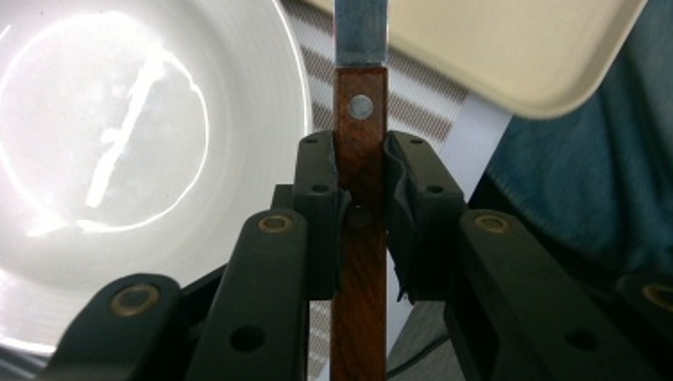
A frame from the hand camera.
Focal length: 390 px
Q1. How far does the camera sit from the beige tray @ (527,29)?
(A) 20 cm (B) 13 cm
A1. A

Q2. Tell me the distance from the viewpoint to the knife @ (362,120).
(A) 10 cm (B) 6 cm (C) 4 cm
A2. A

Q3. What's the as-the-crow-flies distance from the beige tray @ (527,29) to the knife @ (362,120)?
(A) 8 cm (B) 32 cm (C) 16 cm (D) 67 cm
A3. C

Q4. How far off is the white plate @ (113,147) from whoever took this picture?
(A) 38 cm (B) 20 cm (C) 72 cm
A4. B

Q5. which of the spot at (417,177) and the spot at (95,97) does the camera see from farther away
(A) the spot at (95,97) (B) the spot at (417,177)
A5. A

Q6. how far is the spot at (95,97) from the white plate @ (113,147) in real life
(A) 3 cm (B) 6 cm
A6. A

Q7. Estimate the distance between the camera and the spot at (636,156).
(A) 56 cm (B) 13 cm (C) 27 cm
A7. C

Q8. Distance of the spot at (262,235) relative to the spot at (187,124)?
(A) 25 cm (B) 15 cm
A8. B

